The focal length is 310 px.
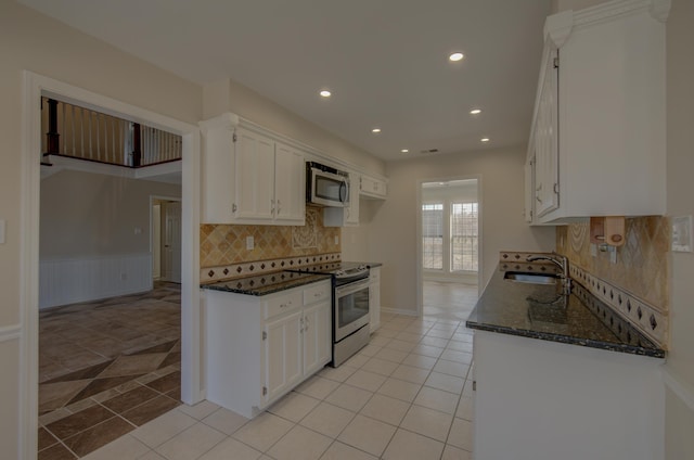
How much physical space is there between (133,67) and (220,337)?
6.82 feet

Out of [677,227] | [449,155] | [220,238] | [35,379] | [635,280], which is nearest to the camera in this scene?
[677,227]

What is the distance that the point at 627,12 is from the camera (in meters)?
1.16

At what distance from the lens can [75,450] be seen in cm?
194

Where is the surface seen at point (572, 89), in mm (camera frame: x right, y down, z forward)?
(905, -565, 1240)

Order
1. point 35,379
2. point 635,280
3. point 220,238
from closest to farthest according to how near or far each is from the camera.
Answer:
point 635,280
point 35,379
point 220,238

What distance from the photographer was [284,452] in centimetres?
192

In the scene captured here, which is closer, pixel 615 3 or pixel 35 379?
pixel 615 3

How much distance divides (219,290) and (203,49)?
173cm

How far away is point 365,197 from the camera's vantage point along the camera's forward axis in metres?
5.05

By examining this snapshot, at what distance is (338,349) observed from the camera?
3111 millimetres

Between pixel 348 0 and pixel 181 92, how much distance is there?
1556mm

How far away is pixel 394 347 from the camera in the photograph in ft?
11.9

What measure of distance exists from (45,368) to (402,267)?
4.47 metres

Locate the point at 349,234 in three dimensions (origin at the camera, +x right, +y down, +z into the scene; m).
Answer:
(0.04, 0.08, 4.82)

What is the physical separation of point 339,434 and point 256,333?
0.90 meters

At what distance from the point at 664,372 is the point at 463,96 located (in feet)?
7.93

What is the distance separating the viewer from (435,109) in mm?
3096

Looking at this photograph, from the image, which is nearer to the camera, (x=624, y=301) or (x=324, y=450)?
(x=624, y=301)

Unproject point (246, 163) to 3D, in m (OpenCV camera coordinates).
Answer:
(-0.83, -0.55, 2.56)

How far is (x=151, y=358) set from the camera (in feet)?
11.0

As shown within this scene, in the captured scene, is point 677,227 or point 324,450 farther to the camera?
point 324,450

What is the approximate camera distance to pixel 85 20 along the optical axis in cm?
180
